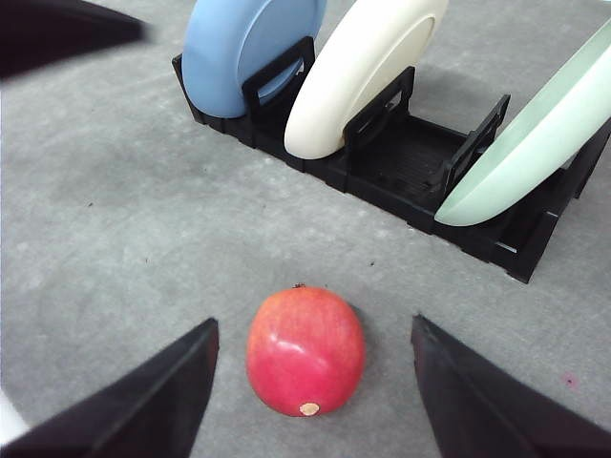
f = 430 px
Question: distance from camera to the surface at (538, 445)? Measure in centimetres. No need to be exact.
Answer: 7 cm

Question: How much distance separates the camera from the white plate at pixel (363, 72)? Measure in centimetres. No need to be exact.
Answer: 30 cm

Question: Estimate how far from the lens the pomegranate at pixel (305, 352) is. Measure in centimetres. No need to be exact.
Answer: 25 cm

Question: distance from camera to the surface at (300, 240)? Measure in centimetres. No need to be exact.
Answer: 38 cm

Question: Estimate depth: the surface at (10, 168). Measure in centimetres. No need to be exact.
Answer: 50 cm

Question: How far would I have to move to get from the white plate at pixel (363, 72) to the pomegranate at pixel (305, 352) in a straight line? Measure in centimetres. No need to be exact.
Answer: 19 cm

